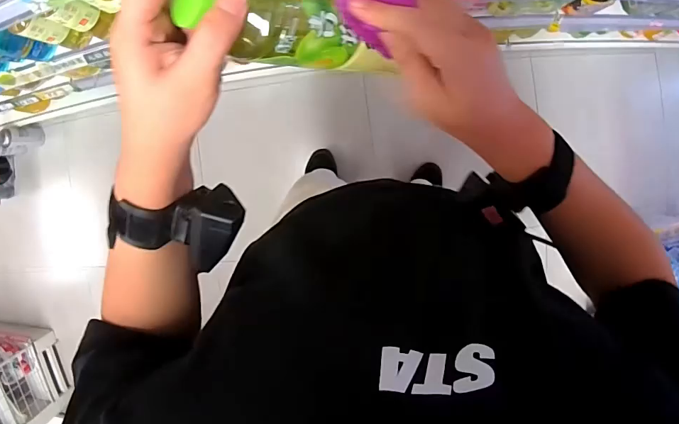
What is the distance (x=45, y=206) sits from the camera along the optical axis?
148.7 centimetres

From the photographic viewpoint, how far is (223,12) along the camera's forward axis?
0.645ft

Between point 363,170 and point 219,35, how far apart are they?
1.186 metres

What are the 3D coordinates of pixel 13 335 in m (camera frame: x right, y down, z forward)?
(-1.316, 0.551, 1.367)

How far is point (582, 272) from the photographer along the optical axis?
36.0cm

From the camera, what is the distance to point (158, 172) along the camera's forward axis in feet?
0.850

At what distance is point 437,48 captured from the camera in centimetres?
25.3

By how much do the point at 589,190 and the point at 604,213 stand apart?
1.01 inches

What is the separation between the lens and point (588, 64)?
3.907 ft

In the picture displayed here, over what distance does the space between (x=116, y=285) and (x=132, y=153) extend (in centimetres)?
13.7

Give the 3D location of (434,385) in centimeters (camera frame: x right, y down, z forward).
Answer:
(4.5, 8.4, 19.4)

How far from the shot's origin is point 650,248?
320 mm

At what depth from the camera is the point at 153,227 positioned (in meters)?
0.283

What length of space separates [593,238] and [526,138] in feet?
0.415

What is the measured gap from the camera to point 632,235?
0.322 meters

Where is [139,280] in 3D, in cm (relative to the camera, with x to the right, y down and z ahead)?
(-16.1, 5.9, 32.5)

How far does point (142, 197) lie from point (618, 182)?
1.543 m
